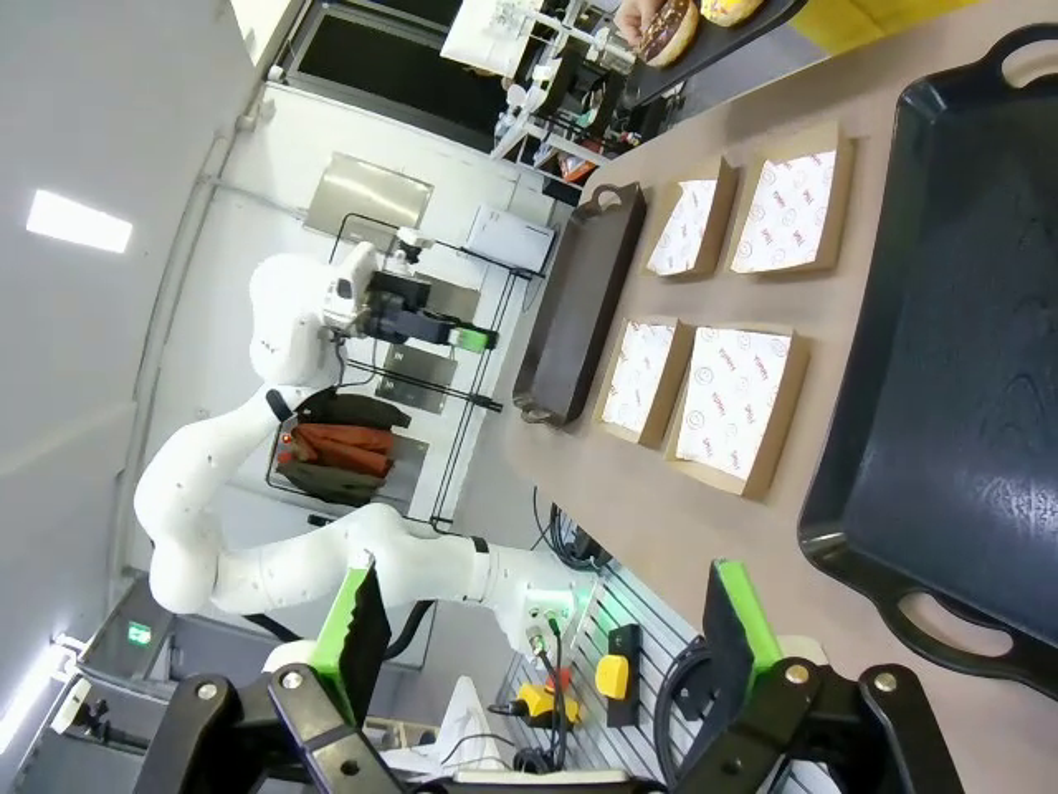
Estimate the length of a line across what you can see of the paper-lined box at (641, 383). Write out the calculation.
Real size ~ 14.8 cm
Endpoints: (623, 439), (663, 318)
Size in the image = sqrt((663 - 623)**2 + (439 - 318)**2) = 127 px
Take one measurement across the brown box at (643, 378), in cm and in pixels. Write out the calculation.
Real size ~ 15.0 cm
Endpoints: (623, 440), (664, 317)
Size in the image = sqrt((664 - 623)**2 + (440 - 317)**2) = 130 px
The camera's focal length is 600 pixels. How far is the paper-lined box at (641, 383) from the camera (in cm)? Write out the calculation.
Distance = focal length * real size / size in the image = 600 * 14.8 / 127 = 69.9 cm
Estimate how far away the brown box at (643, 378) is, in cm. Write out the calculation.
Distance = focal length * real size / size in the image = 600 * 15.0 / 130 = 69.2 cm
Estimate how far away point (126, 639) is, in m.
3.16
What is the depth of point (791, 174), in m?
0.53
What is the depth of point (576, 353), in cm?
94.1
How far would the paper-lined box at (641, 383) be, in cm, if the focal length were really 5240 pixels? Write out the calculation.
Distance = focal length * real size / size in the image = 5240 * 14.8 / 127 = 610.6 cm
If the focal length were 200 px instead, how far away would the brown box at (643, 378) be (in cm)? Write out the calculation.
Distance = focal length * real size / size in the image = 200 * 15.0 / 130 = 23.1 cm
